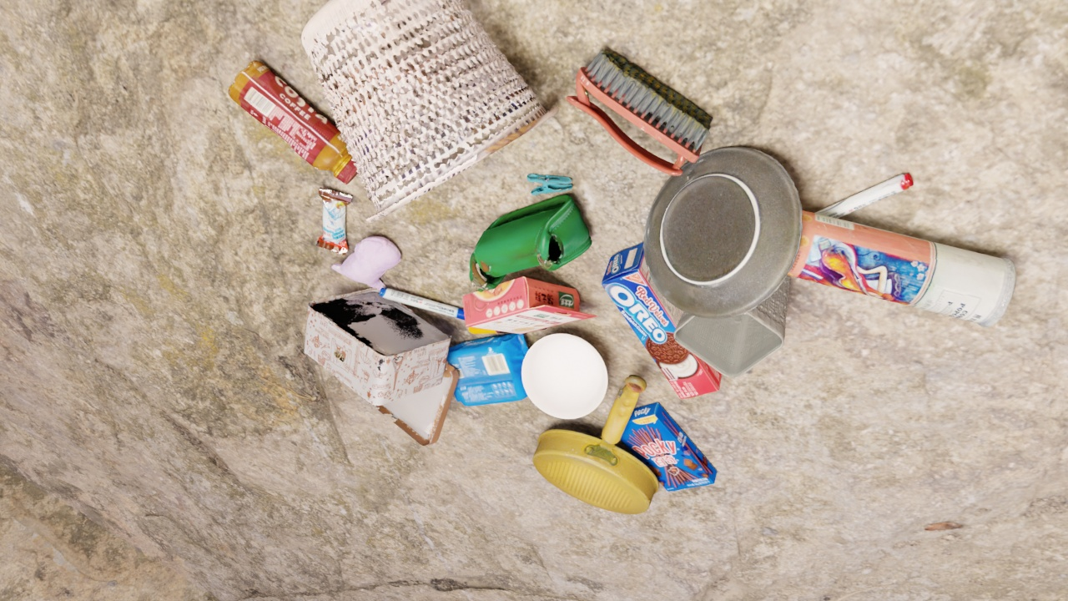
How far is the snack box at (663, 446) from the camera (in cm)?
112.1
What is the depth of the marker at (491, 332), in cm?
107.8
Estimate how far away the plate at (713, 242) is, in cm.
77.5
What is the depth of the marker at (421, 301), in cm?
109.6
